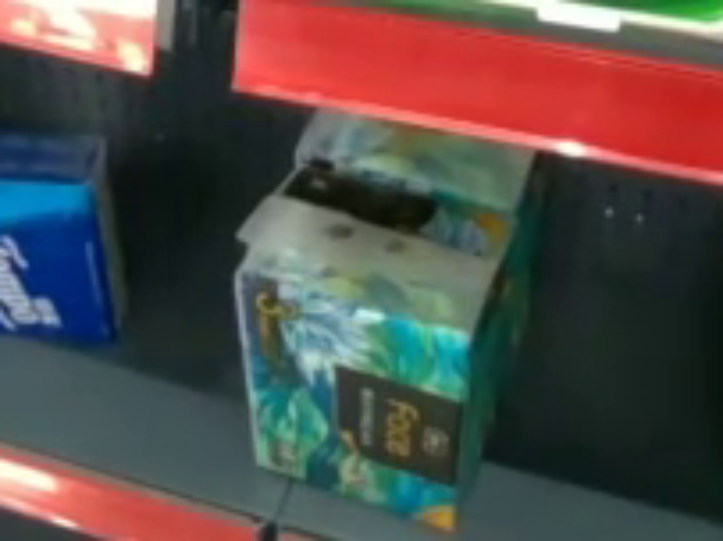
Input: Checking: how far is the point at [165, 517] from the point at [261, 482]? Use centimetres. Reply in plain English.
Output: Going straight from the point at [165, 517] to the point at [261, 482] covers 7.1 cm.
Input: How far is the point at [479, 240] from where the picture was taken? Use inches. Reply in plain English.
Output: In this image, the depth of the point at [479, 240] is roughly 26.6 in.
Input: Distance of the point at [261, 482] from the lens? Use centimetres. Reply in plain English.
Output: Relative to the camera, the point at [261, 482] sits at a depth of 80.6 cm.
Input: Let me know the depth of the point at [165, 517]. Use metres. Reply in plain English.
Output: The camera is separated from the point at [165, 517] by 0.806 m.
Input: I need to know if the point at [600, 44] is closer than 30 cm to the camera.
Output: No
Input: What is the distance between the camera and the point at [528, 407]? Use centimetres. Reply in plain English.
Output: From the lens, the point at [528, 407] is about 83.6 cm away.
